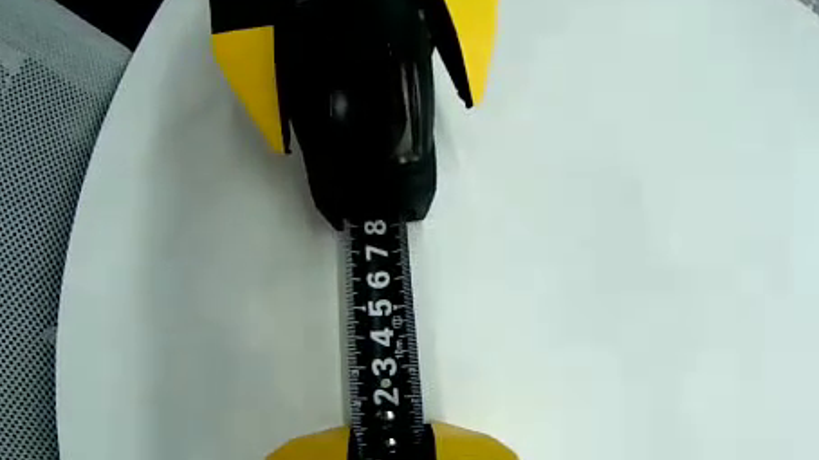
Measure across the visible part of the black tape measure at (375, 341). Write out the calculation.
Actual size ~ 2.3 cm
Edges: (346, 343), (415, 340)
Size in the image = sqrt((415 - 346)**2 + (343 - 340)**2) = 69 px
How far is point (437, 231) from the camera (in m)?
0.15
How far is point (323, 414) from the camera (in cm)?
12.7
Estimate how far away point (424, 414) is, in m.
0.13
